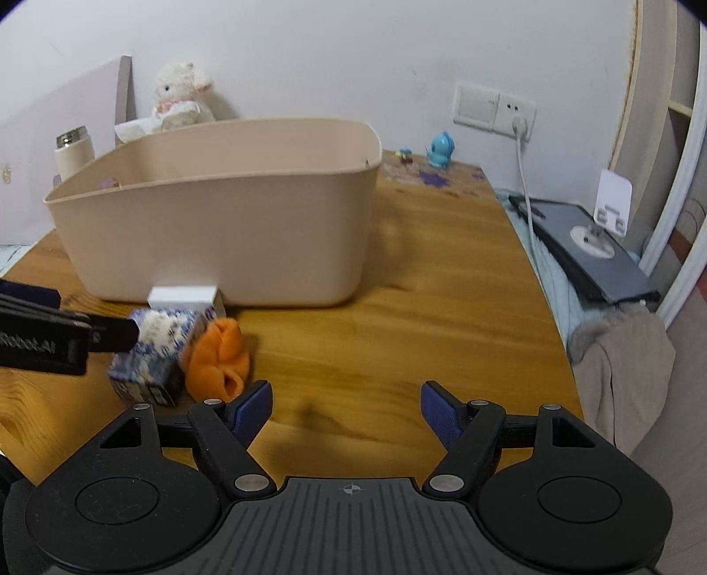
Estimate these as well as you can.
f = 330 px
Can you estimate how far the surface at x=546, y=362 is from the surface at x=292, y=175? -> Roughly 23.4 centimeters.
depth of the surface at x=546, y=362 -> Roughly 23.5 centimeters.
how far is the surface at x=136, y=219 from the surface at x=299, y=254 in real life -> Roughly 11.9 centimeters.
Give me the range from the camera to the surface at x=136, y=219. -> Roughly 18.4 centimeters.
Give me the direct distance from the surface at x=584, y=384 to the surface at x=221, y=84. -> Roughly 87.5 centimeters.
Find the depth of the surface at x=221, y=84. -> Roughly 56.9 centimeters.
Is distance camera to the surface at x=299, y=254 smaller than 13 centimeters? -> No.
